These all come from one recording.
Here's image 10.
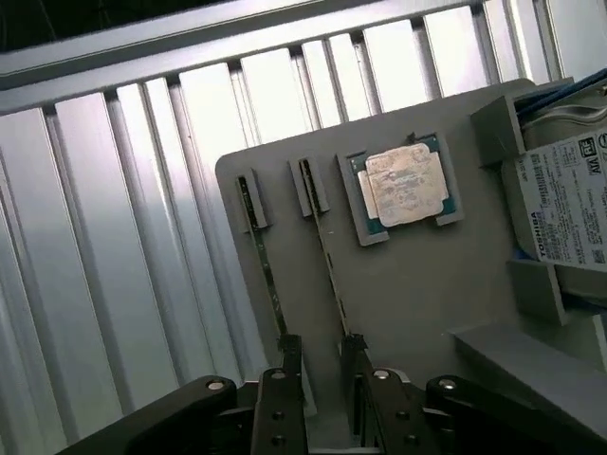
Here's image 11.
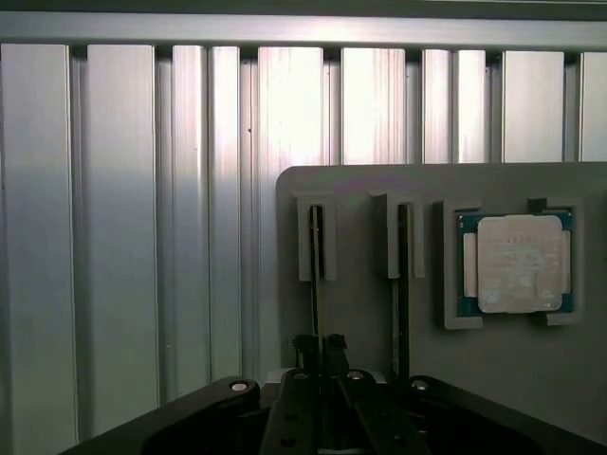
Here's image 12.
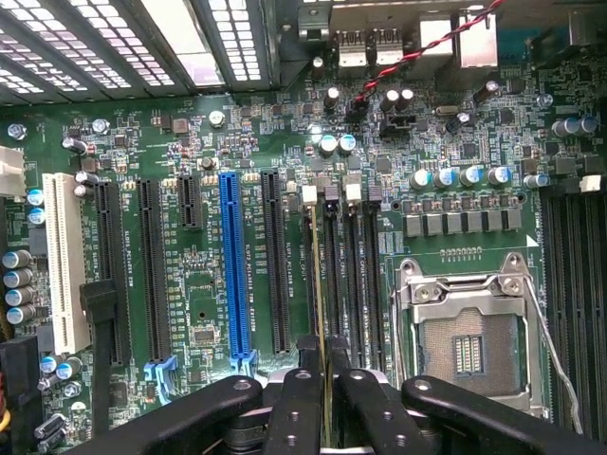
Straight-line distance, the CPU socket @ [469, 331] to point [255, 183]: 13.4 centimeters.
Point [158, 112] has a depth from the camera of 19.0 centimeters.
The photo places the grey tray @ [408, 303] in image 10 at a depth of 23.0 centimeters.
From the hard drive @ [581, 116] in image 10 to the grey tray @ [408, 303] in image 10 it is 13.0 centimeters.
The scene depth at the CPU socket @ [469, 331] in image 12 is 19.2 centimeters.
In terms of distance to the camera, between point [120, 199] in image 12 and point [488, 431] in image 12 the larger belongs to point [120, 199] in image 12.
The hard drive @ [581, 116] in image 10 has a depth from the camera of 15.5 centimeters.
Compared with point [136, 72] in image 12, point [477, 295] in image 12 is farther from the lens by 2.8 centimeters.
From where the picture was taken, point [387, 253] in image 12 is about 19.3 centimeters away.
